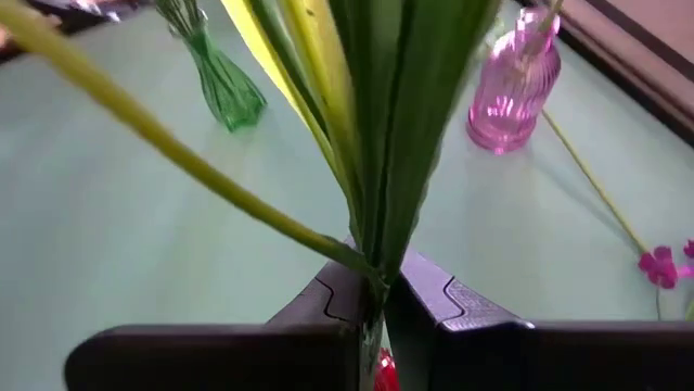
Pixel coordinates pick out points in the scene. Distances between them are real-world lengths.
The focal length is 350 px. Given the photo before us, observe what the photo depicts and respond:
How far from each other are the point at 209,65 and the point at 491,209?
0.311 m

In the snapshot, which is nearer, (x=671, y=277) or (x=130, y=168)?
(x=671, y=277)

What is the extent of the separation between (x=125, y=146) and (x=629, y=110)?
0.574 m

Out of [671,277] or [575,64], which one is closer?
[671,277]

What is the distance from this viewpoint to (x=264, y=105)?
0.428 metres

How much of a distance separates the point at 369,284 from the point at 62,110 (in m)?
0.596

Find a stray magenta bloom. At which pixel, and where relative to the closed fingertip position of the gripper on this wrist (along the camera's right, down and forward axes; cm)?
(656,264), offset (24.1, 4.0, 17.3)

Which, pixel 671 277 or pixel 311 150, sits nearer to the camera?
pixel 671 277

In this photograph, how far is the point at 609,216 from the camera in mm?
313

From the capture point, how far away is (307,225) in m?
0.355

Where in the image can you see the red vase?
[382,374]

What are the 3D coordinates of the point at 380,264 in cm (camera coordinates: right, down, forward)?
(0.8, 1.7, 8.2)

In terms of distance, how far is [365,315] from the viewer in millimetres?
71

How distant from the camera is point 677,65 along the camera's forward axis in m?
0.362

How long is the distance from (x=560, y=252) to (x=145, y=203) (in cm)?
42.8

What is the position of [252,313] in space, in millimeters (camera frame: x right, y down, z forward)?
(-87, 112, 325)

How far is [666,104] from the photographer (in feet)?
1.112

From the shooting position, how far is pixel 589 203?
1.054ft

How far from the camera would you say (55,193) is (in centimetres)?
42.7
